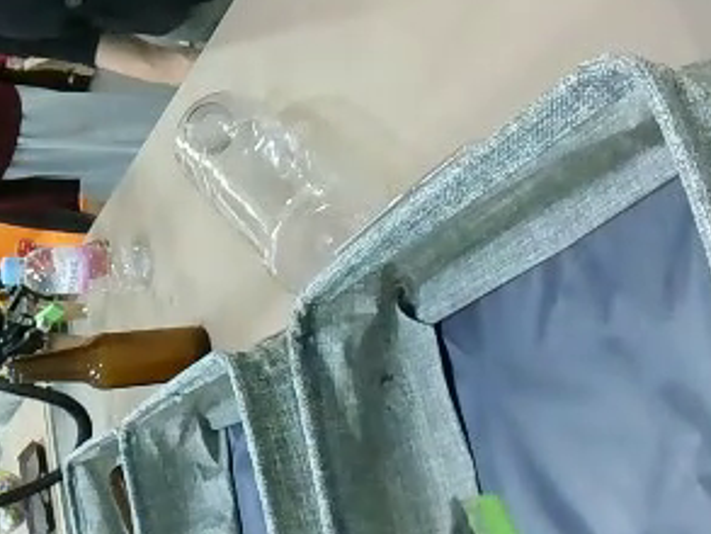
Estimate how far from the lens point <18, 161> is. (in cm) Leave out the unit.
212
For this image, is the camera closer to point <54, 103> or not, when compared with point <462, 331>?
nope
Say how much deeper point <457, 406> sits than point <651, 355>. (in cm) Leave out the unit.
12
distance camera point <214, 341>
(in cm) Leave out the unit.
83
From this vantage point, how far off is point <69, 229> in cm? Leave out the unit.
231
